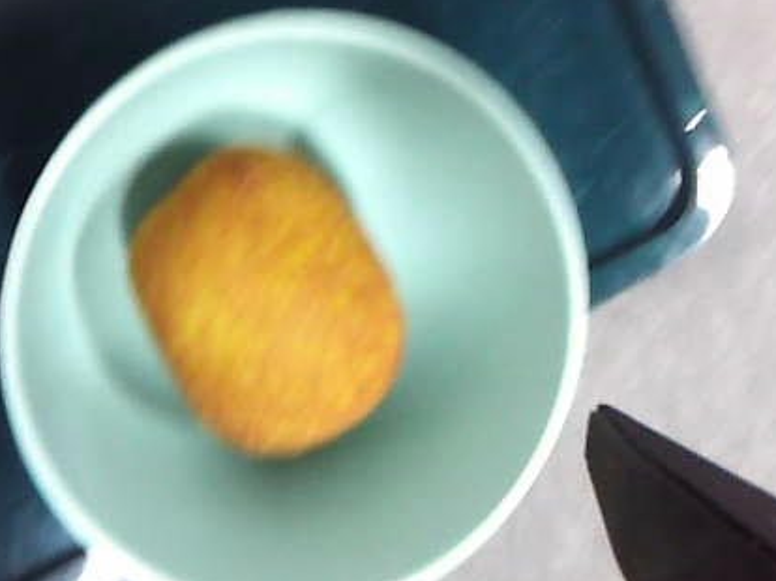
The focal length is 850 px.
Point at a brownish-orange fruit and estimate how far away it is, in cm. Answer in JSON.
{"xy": [259, 280], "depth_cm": 18.4}
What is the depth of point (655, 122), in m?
0.245
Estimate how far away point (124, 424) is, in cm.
20.5
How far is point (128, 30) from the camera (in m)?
0.221
